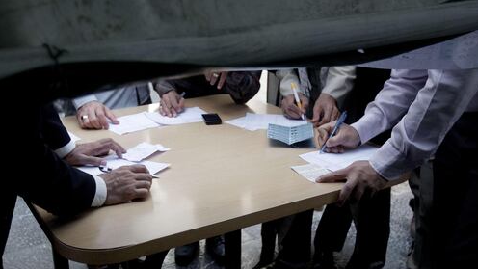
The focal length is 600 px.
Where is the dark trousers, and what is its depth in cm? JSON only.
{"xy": [339, 229], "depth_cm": 237.9}
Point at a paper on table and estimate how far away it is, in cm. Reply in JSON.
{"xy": [124, 163], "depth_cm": 164.8}
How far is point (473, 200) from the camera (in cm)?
146.8
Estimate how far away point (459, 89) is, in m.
1.33
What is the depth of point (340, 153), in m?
1.69
